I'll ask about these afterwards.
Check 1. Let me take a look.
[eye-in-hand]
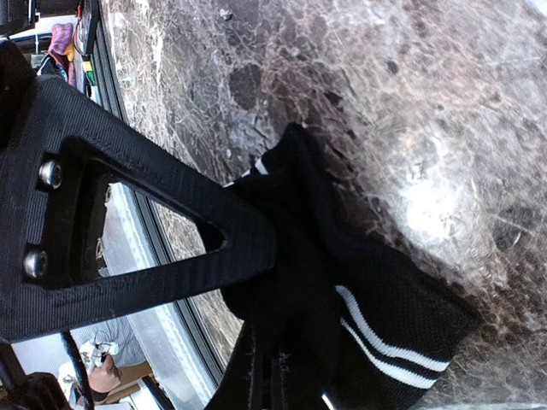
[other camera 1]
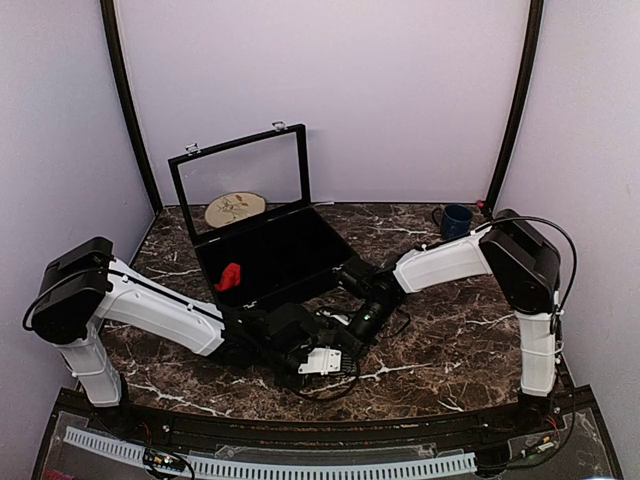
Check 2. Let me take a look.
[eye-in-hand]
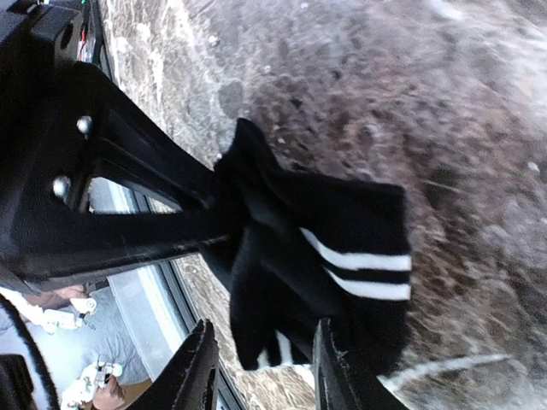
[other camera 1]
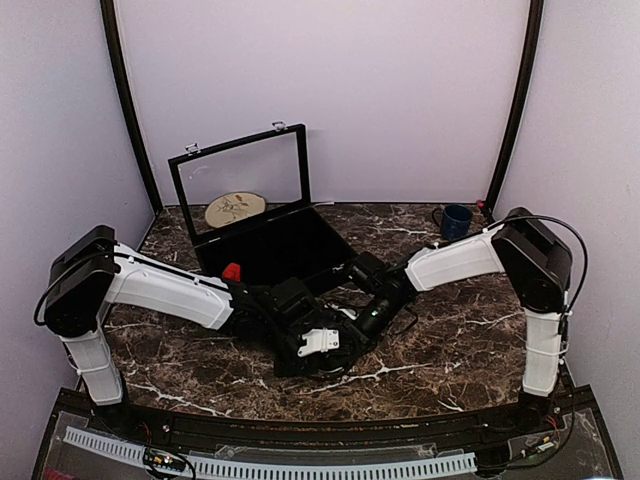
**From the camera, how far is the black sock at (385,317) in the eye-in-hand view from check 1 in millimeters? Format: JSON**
{"estimate_mm": 65}

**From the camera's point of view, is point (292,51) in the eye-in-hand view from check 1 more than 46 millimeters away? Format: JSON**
{"estimate": true}

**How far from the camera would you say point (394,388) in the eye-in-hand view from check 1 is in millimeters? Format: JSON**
{"estimate_mm": 67}

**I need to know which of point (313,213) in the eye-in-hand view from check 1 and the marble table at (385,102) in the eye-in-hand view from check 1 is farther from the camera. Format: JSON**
{"estimate": "point (313,213) in the eye-in-hand view from check 1"}

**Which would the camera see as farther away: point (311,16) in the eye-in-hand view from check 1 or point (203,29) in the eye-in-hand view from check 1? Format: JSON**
{"estimate": "point (203,29) in the eye-in-hand view from check 1"}

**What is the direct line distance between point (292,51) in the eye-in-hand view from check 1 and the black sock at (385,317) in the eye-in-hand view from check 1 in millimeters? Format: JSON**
{"estimate_mm": 74}

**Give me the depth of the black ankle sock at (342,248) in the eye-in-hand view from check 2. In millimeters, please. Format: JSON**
{"estimate_mm": 83}

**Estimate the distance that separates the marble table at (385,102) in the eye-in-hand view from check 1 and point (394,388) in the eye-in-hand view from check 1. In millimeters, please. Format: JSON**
{"estimate_mm": 76}

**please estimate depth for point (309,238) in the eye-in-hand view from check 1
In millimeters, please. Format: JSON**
{"estimate_mm": 79}

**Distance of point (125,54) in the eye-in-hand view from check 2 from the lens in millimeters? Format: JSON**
{"estimate_mm": 207}

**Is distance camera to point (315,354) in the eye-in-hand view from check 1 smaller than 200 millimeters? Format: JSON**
{"estimate": true}

